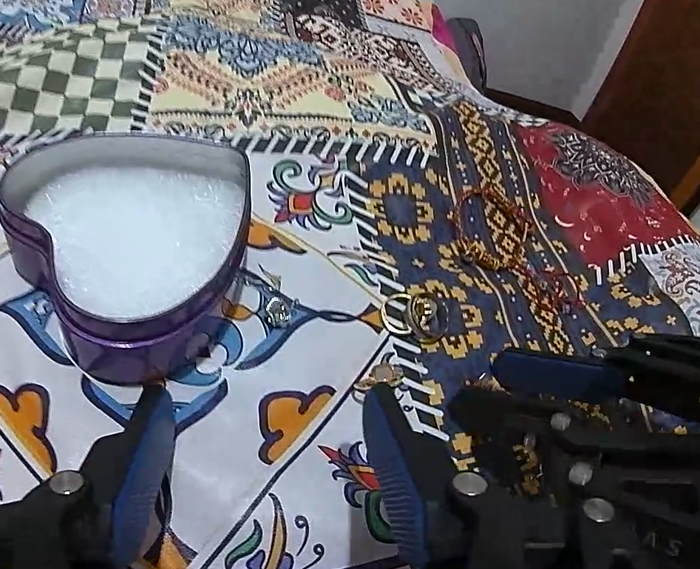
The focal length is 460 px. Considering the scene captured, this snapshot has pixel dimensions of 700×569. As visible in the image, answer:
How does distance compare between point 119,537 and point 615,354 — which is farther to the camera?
point 615,354

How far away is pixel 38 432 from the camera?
4.37 inches

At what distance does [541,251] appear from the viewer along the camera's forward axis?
277 millimetres

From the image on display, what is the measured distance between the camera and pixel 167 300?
0.417ft

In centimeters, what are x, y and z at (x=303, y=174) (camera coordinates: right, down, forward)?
(-2.4, -5.9, 23.7)

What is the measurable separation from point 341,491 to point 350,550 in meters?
0.02

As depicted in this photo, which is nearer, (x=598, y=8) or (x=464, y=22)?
(x=464, y=22)

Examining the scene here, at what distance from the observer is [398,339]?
19.2 centimetres

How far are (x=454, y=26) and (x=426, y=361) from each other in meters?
1.64

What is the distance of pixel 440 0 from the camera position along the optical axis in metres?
1.45

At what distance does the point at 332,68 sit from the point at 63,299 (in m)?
0.24

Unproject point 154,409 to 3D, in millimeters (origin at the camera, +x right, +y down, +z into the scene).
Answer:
(-47, 31, 101)

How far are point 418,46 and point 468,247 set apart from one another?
52.2 centimetres

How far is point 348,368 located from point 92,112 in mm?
189

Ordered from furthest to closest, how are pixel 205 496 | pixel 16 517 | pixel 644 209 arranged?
pixel 644 209 → pixel 205 496 → pixel 16 517

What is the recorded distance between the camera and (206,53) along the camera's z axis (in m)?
0.25

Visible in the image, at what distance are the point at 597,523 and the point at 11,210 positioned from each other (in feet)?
0.61

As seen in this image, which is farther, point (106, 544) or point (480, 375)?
point (480, 375)

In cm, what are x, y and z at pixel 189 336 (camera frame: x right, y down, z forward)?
(-5.1, 1.7, 13.7)

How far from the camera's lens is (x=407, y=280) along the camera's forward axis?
0.704 feet

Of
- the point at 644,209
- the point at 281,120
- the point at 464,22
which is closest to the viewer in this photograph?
the point at 281,120

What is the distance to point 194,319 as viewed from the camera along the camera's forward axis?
13.4 cm

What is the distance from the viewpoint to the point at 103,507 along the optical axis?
0.07m
